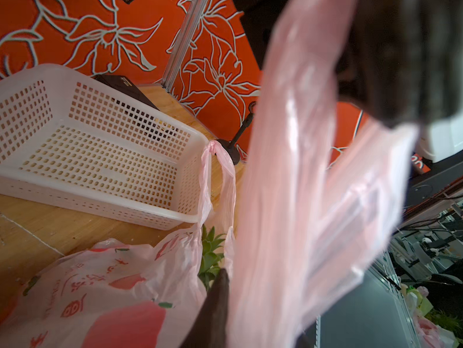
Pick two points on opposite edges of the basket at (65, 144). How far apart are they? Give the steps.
True size ≈ 25.7 cm
Opposite edges: (68, 208), (97, 81)
Apparent size = √((97 - 68)² + (208 - 81)²) = 130 px
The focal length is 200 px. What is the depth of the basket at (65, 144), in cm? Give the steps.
Depth = focal length · true size / apparent size = 200 · 25.7 / 130 = 39.5 cm
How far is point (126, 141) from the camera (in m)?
0.482
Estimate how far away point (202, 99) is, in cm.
81.9
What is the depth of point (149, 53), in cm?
68.2
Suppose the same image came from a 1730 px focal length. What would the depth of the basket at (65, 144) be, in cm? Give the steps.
Depth = focal length · true size / apparent size = 1730 · 25.7 / 130 = 342.0 cm
